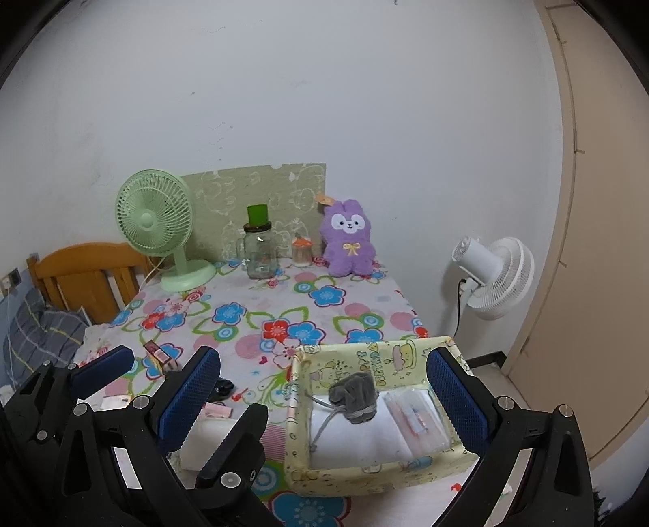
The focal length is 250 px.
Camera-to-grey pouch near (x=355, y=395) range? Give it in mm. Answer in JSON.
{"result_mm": 260}

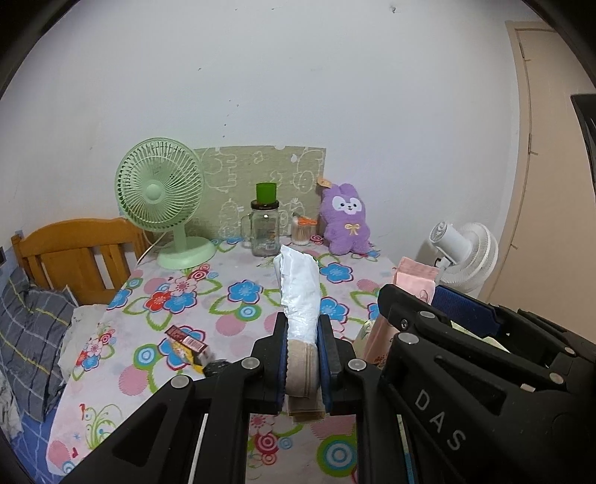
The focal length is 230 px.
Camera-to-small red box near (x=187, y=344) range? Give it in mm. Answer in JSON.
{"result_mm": 266}

